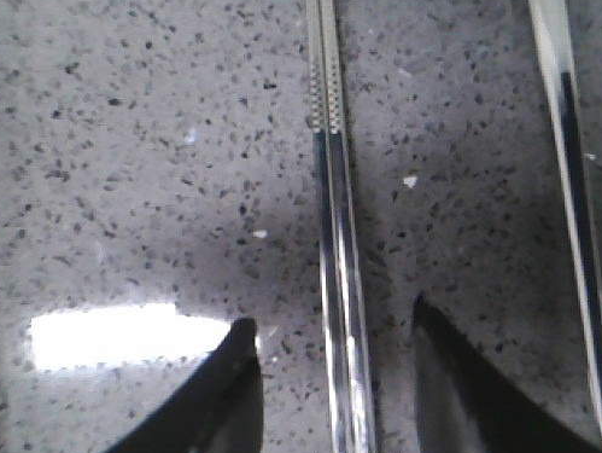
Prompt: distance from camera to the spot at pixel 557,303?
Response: Around 15.2 cm.

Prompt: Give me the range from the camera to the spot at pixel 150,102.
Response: It's about 15.5 cm away.

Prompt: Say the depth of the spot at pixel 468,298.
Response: Roughly 15.4 cm.

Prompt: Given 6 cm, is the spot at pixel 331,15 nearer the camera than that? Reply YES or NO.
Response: NO.

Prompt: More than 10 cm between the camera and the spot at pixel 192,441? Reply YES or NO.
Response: NO.

